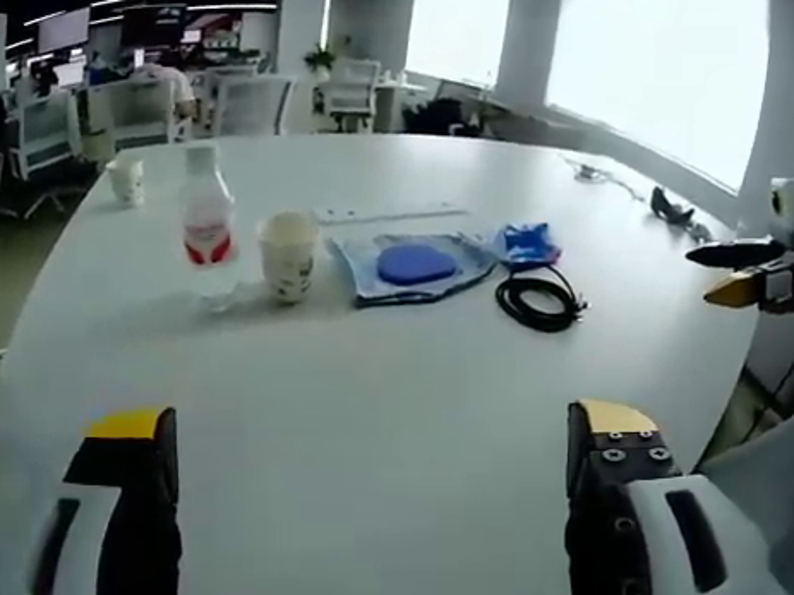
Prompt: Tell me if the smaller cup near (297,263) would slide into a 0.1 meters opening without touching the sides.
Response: Yes

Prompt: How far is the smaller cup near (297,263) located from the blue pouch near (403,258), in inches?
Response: About 6 inches

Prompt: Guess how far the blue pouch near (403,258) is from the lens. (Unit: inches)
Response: About 19 inches

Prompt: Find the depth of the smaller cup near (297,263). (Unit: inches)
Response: About 14 inches

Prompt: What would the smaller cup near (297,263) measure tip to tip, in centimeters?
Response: About 10 centimeters

